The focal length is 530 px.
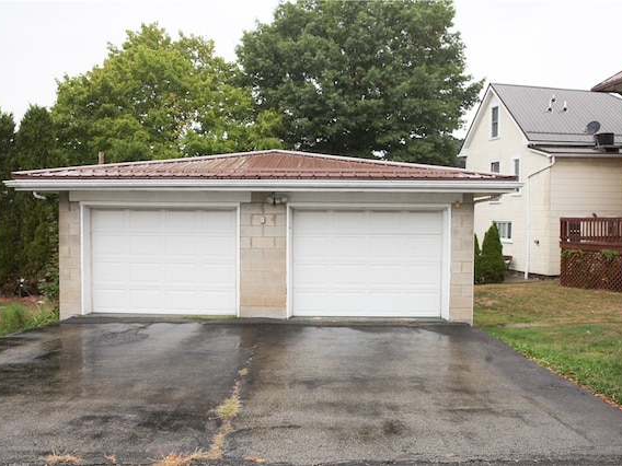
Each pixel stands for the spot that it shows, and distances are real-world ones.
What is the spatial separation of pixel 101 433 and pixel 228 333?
4.24 metres

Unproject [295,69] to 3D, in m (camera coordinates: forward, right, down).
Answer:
(24.51, -0.74, -7.62)

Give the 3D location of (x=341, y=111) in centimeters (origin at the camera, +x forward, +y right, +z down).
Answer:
(2344, 134, -543)

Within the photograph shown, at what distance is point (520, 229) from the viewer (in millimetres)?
20997

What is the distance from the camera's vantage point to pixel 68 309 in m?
9.94

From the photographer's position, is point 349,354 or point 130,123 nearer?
point 349,354

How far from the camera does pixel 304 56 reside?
23608 mm

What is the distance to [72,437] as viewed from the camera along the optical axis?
14.7 ft

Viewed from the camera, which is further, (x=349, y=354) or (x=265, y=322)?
(x=265, y=322)

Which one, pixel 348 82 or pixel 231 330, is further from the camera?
pixel 348 82

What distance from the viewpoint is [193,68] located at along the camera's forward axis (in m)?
26.9

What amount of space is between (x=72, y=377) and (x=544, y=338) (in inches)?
290

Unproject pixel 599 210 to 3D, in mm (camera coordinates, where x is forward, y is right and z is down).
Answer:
(19479, 10594, -824)

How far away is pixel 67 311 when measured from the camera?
995 cm

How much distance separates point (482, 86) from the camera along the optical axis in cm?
2751

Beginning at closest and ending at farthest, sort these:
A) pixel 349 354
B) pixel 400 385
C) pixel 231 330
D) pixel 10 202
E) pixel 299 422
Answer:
pixel 299 422 < pixel 400 385 < pixel 349 354 < pixel 231 330 < pixel 10 202

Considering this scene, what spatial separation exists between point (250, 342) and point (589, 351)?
513cm

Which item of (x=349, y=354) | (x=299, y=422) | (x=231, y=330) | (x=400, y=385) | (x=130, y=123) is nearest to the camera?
(x=299, y=422)

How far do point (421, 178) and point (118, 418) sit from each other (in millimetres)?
6332

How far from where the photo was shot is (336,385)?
599cm

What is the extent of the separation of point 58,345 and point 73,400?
283 cm

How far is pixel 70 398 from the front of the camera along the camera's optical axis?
5465 millimetres

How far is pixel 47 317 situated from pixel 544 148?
17516mm
